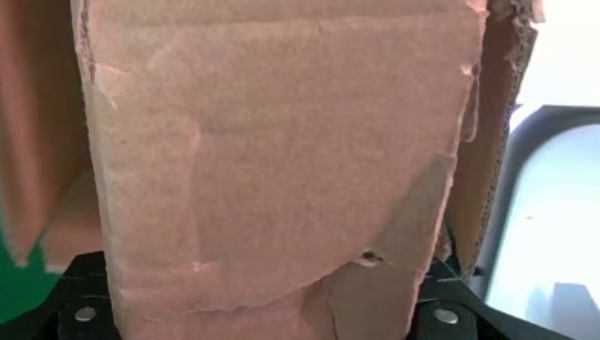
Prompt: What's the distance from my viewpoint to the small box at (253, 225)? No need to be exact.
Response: 108 millimetres.

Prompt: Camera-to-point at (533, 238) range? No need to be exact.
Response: 1038 millimetres.

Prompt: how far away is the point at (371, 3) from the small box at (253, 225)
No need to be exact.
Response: 38 millimetres.

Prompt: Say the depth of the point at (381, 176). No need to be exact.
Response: 109 millimetres.

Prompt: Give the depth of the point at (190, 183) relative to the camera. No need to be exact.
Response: 103 millimetres.

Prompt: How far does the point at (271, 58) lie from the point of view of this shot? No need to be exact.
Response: 97 millimetres.

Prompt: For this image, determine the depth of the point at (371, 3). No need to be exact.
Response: 96 millimetres.

